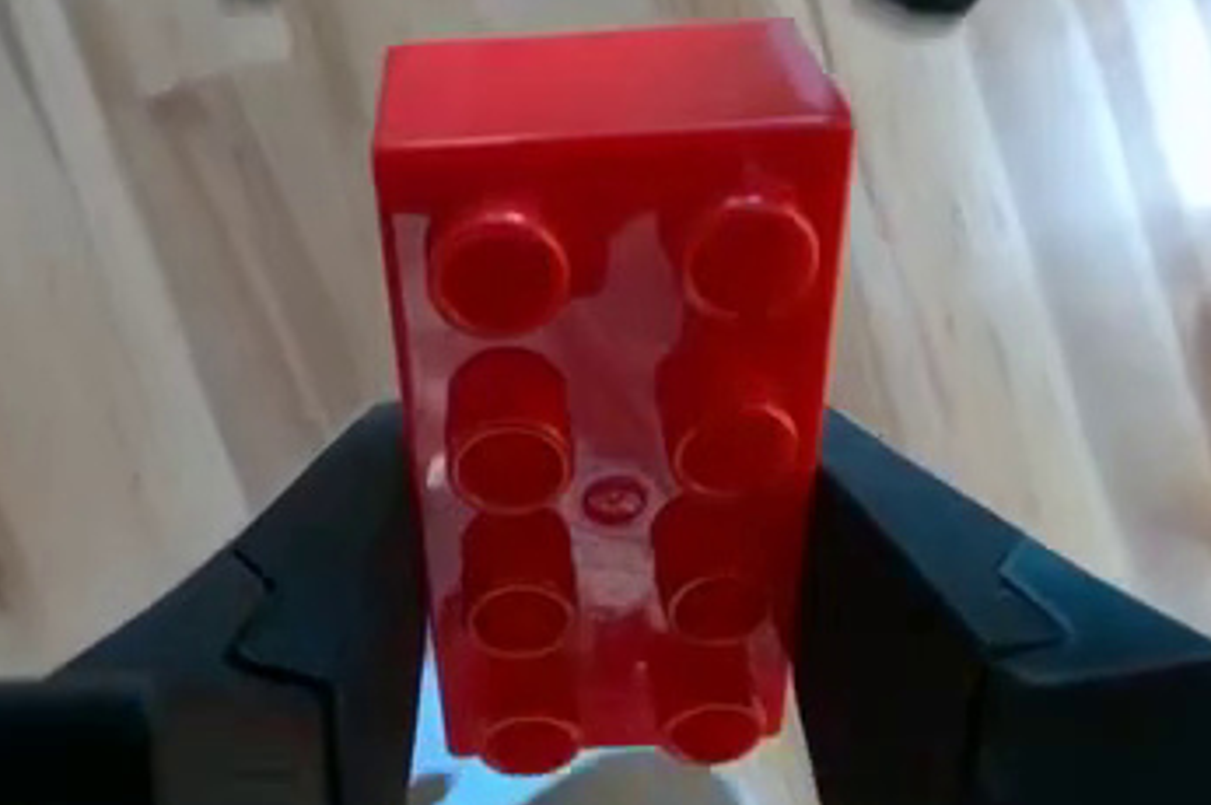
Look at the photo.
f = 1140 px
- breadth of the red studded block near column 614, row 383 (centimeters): 3.1
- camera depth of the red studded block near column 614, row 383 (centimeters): 8.2
